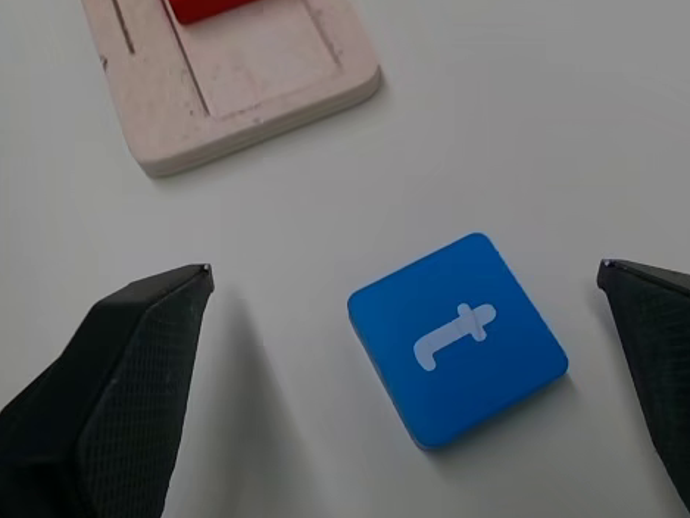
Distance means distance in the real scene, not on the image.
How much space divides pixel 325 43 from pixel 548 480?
0.10 meters

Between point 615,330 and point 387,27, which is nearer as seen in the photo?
point 615,330

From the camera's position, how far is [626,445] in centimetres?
10.4

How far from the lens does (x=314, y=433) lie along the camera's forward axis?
0.11 meters

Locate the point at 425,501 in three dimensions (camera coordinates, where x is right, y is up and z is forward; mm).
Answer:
(14, -42, 103)

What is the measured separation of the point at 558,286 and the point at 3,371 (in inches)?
4.34

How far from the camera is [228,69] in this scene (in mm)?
133

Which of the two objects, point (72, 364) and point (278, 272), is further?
point (278, 272)

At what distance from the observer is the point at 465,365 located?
0.10 metres

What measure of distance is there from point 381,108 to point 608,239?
5.6cm

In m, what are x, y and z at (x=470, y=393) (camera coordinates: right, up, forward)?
(0.021, -0.023, 0.099)

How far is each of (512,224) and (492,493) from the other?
0.05 metres

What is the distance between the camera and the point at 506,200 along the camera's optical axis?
12.2 centimetres

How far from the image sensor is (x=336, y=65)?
0.434 ft

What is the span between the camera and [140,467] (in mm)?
71

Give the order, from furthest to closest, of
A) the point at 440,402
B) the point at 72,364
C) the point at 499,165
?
the point at 499,165 → the point at 440,402 → the point at 72,364

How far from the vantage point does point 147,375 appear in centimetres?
7.3

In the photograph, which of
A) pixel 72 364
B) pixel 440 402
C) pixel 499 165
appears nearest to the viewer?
pixel 72 364

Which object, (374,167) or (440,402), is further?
(374,167)

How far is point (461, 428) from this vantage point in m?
0.10

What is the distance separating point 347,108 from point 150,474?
87mm

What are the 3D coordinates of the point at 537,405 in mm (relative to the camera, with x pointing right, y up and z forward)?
(36, -27, 108)
